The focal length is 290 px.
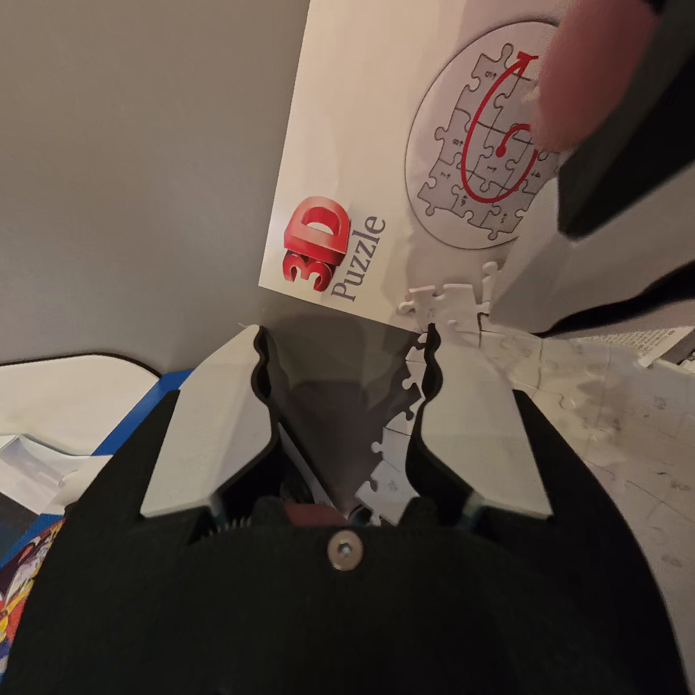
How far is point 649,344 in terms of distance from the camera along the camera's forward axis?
0.346 feet

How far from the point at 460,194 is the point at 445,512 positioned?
0.342 feet

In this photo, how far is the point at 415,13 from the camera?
0.080 meters

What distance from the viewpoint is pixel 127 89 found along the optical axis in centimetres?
8.8

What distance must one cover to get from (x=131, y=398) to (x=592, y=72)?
8.27 inches

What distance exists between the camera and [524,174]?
10.4 cm

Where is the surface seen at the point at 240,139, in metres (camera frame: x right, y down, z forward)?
(-0.035, -0.069, 0.096)

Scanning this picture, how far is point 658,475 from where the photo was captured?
9.3 cm

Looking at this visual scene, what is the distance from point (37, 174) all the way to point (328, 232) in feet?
0.333

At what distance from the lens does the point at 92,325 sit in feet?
0.450

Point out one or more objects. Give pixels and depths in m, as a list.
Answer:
- instruction sheet [338,169]: 0.102 m
- shell [571,413]: 0.118 m
- blue puzzle box [131,413]: 0.134 m

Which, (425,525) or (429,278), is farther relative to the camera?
(429,278)

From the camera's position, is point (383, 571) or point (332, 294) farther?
point (332, 294)

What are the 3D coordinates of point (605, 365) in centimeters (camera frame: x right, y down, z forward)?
(9.8, 0.7, 11.1)

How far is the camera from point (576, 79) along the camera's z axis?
49 mm

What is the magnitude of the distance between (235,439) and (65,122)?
11.5cm

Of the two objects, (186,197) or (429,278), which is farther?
(429,278)

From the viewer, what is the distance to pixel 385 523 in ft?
0.571
